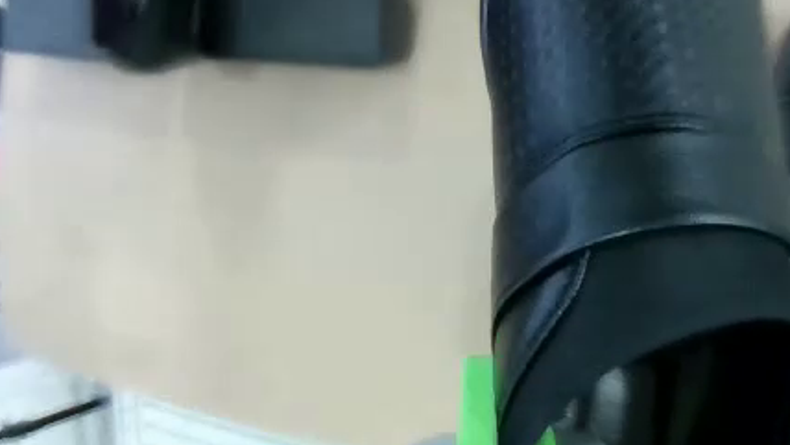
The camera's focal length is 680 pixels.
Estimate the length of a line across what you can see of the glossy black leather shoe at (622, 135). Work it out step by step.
Physical span ≈ 5.8 cm
Edge pixels: (493, 140), (777, 130)
Span in pixels = √((777 − 493)² + (140 − 130)²) = 284 px
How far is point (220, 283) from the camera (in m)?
0.555
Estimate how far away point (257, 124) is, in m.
0.538
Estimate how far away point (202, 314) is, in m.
0.561
